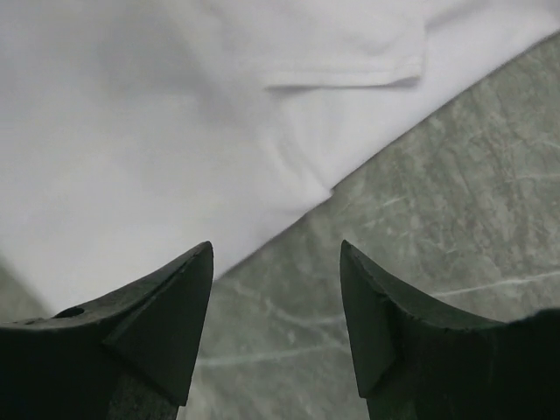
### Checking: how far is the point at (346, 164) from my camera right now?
22.5 cm

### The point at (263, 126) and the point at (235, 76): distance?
3.4 cm

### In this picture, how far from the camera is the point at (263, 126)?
21.5 cm

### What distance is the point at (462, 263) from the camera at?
24.6 cm

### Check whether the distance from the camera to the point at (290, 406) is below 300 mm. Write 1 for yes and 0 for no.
1

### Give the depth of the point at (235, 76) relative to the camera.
20.9 cm

